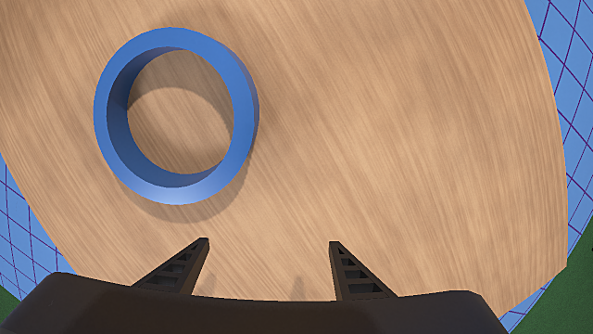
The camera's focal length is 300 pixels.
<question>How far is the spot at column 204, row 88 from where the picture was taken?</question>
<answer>6.3 inches</answer>
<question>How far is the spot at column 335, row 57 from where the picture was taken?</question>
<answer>6.2 inches</answer>
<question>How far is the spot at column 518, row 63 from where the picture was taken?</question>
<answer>6.1 inches</answer>
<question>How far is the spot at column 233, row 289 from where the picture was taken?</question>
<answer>8.0 inches</answer>
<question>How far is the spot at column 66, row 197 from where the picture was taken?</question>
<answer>7.1 inches</answer>
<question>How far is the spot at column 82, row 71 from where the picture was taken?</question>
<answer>6.1 inches</answer>
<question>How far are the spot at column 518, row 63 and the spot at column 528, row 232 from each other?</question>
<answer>5.6 inches</answer>
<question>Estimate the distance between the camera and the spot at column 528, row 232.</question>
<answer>7.7 inches</answer>
